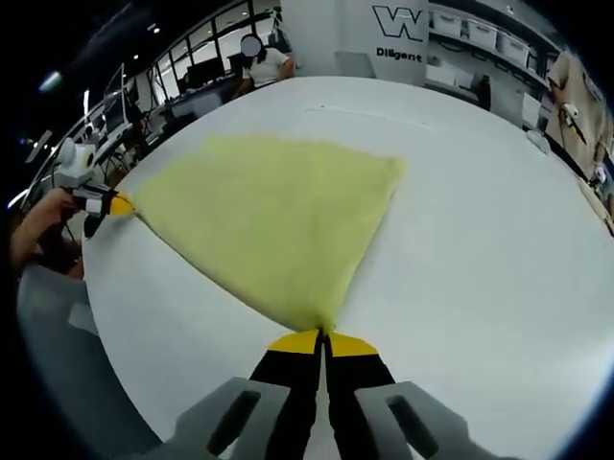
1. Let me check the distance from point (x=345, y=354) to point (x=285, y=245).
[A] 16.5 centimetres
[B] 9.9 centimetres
B
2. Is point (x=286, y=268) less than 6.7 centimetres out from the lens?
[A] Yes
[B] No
B
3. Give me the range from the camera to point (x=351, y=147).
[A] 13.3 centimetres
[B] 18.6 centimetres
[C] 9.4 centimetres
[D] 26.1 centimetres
D
